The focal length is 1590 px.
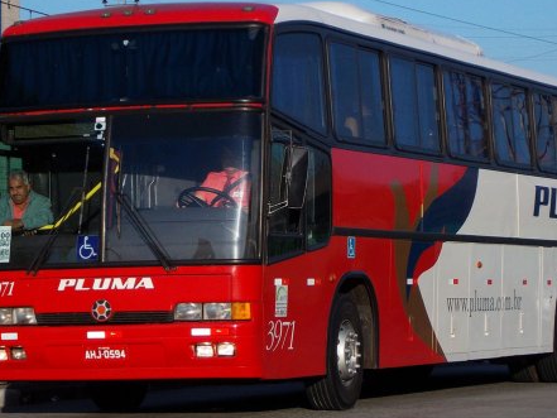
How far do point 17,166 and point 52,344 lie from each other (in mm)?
1557

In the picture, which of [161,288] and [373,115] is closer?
[161,288]

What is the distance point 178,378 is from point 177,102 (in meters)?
2.24

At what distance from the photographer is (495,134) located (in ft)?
60.3

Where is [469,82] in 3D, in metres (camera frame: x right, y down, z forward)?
(2.15, -1.42, 17.83)

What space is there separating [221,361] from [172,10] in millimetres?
3078

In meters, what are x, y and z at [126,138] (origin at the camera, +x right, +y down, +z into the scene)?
(-1.24, -0.58, 12.95)

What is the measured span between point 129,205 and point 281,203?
1.24 meters

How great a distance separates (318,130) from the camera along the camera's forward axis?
14.1m

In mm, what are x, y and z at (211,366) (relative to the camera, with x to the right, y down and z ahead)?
(-535, 1262, 12692)

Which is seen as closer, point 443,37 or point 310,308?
point 310,308

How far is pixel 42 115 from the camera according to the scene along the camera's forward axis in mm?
13298

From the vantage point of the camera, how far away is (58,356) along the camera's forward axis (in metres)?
13.0

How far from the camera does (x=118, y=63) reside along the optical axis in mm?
13371

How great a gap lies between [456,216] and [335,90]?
3.21 metres

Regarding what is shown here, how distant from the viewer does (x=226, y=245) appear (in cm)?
1264

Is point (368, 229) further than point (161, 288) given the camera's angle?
Yes

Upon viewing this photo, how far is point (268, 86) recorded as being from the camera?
13.0 m

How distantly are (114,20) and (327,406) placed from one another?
12.8 feet

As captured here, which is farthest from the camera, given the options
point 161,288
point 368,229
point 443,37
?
point 443,37

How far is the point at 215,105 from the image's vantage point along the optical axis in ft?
42.3

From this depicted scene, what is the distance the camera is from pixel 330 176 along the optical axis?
559 inches

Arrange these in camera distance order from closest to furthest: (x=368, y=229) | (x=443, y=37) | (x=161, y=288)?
(x=161, y=288) → (x=368, y=229) → (x=443, y=37)
